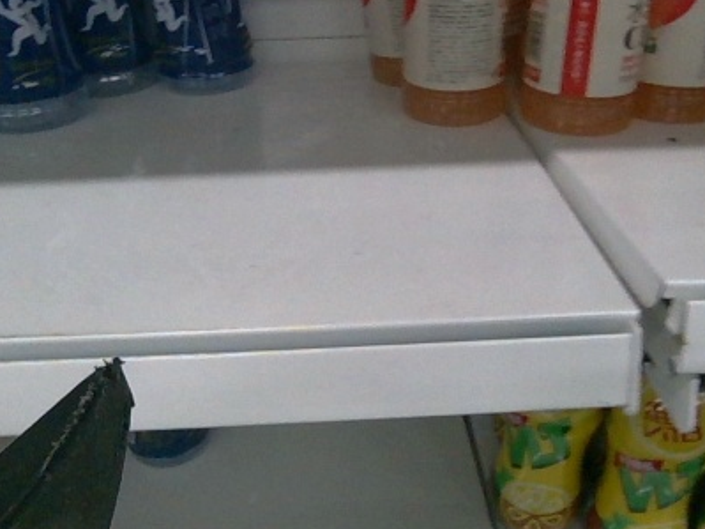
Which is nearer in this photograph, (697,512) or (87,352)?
(87,352)

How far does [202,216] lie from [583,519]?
0.38 meters

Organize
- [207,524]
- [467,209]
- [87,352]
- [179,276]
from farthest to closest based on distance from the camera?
[207,524] → [467,209] → [179,276] → [87,352]

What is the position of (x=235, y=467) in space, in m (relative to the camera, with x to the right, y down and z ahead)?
(-0.098, 0.169, 0.593)

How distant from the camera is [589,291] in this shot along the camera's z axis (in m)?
0.27

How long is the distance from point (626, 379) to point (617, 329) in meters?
0.02

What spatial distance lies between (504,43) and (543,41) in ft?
0.12

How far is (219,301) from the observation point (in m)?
0.27

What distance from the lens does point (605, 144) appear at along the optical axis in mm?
379

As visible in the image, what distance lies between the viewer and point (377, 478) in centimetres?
57.9

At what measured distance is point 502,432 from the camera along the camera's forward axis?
50.9 cm

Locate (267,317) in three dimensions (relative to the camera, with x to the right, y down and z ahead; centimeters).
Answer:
(-3.2, 2.0, 26.3)

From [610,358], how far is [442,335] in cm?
6.2

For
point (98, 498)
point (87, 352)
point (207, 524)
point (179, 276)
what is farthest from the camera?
point (207, 524)

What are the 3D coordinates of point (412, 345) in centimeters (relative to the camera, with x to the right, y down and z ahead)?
(2.1, 2.9, 25.7)

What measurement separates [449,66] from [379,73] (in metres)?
0.10

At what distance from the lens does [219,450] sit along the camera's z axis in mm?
610

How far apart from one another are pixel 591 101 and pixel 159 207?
234 mm

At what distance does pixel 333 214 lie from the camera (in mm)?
334

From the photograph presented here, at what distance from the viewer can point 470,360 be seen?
26.0 centimetres

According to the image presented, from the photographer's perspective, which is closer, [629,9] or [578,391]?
[578,391]

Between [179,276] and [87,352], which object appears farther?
[179,276]

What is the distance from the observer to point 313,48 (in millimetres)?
534
